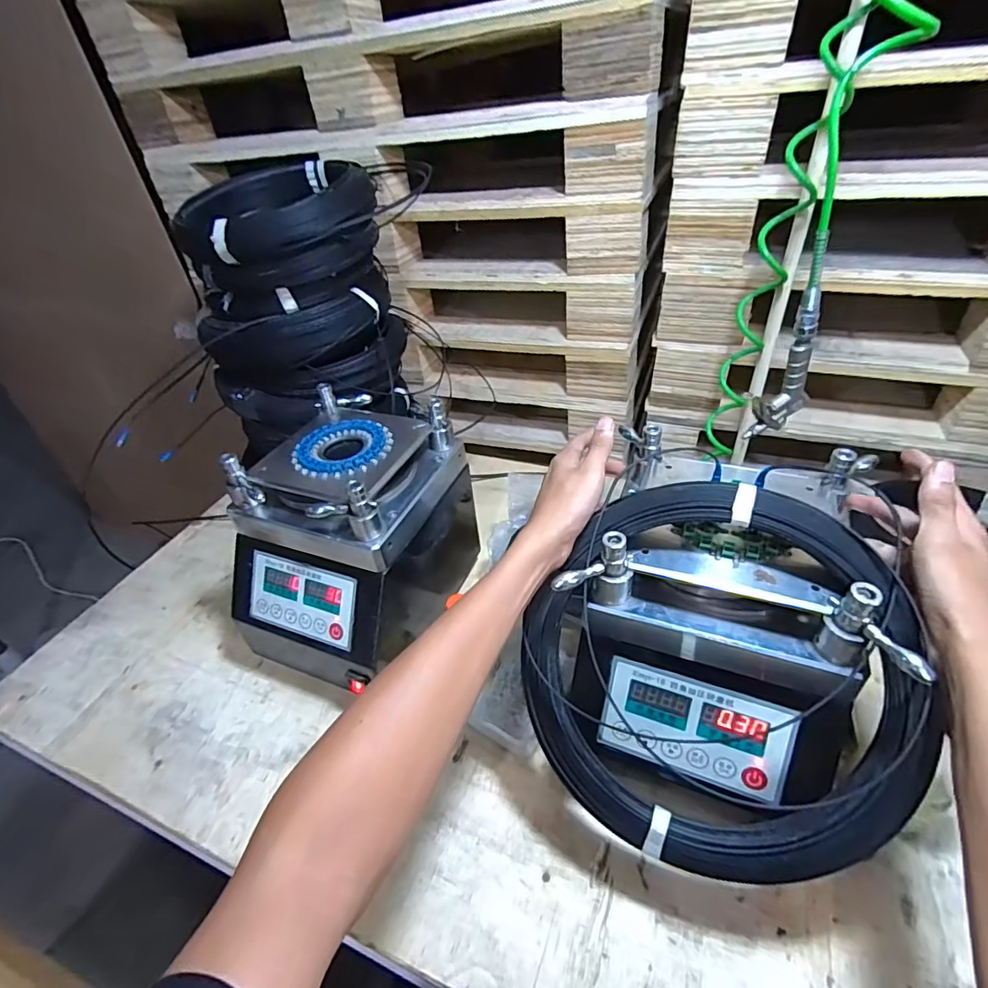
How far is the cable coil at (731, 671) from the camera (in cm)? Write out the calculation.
Opposite edges: (523, 682), (938, 682)
Actual span: about 33.3 cm
Apparent span = 938 - 523 = 415 px
Focal length: about 510 px
Distance from the camera = focal length * actual span / apparent span = 510 * 33.3 / 415 = 40.9 cm
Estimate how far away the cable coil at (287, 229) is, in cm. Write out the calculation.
Opposite edges: (190, 260), (362, 166)
Actual span: about 31.7 cm
Apparent span = sqrt((362 - 190)^2 + (260 - 166)^2) = 196 px
Distance from the camera = focal length * actual span / apparent span = 510 * 31.7 / 196 = 82.5 cm
